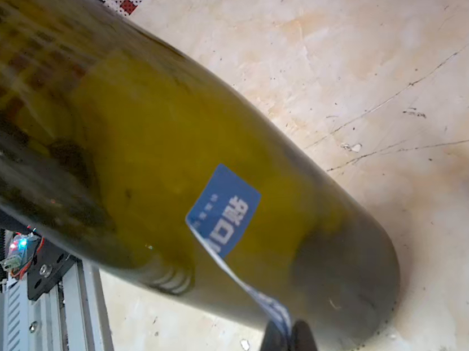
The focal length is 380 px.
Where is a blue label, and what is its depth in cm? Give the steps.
Position in the image: (223, 216)
Edge pixels: (198, 197), (246, 227)
Apparent size = sqrt((246 - 198)^2 + (227 - 197)^2) = 57 px
True size: about 1.8 cm
Distance from the camera = focal length * true size / apparent size = 380 * 1.8 / 57 = 12.0 cm
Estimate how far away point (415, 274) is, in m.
0.212
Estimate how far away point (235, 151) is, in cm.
11.8
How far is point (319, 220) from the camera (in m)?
0.144
